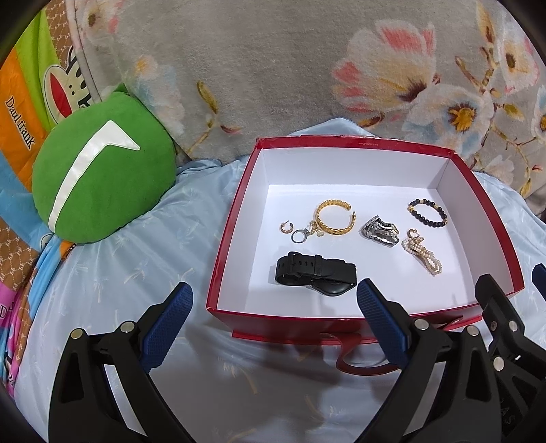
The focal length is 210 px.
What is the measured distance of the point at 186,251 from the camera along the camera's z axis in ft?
0.941

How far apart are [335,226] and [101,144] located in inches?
17.32

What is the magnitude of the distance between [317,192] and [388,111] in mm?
198

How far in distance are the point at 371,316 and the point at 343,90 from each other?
12.97 inches

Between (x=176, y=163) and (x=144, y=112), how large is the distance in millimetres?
142

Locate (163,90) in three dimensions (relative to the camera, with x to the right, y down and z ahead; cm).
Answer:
(-20.7, -24.8, 29.9)

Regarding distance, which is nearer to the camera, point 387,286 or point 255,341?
point 255,341

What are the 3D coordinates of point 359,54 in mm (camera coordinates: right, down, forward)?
(128, -248, 216)

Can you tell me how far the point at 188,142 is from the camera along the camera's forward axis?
40.3 centimetres

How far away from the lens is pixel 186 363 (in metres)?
0.174

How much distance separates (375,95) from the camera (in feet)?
0.883

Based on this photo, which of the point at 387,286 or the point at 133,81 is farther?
the point at 133,81

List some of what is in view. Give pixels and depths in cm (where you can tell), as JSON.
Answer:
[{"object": "green round cushion", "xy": [102, 184], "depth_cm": 29.0}, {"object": "open red box", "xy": [502, 235]}, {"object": "silver metal band", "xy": [379, 232]}, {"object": "black bead bracelet", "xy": [428, 213]}, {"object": "grey flowered blanket", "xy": [290, 68], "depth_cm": 26.5}, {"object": "black watch", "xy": [316, 272], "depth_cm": 22.4}]

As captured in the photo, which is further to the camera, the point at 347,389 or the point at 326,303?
the point at 326,303

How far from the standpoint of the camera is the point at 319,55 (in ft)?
0.773

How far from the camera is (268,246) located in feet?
0.924

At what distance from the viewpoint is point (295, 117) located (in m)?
0.344

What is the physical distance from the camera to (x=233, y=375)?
166 millimetres
